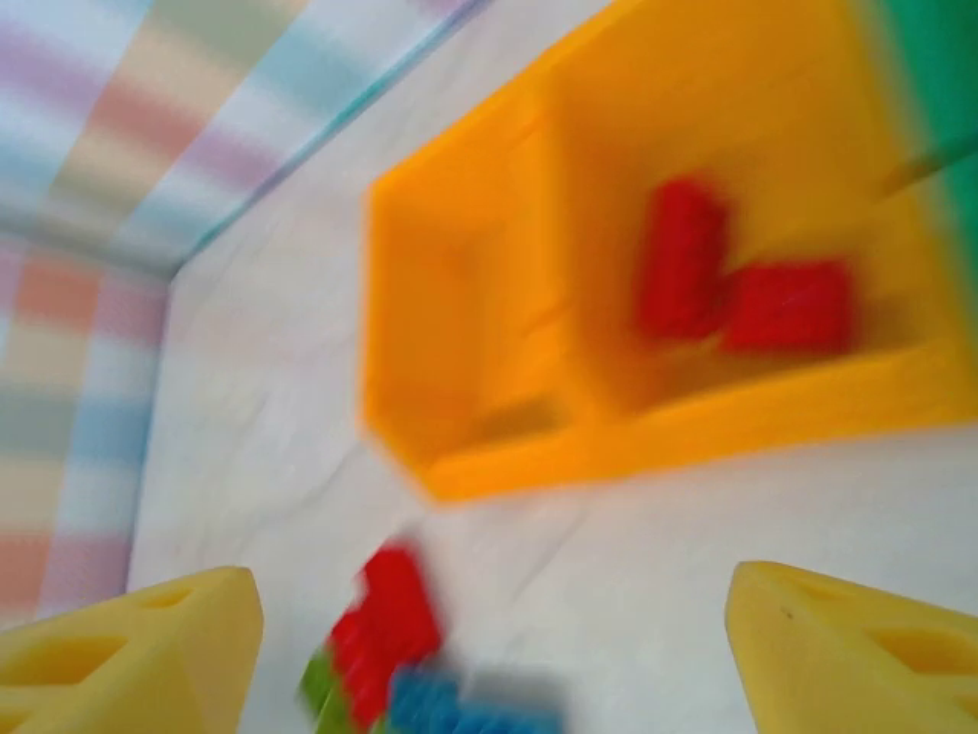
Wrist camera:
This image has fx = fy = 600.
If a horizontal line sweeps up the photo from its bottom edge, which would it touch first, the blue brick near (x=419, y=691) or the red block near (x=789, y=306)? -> The blue brick
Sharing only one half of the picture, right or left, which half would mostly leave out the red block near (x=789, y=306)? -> Left
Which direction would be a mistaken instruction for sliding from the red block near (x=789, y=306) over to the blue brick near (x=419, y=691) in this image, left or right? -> Right
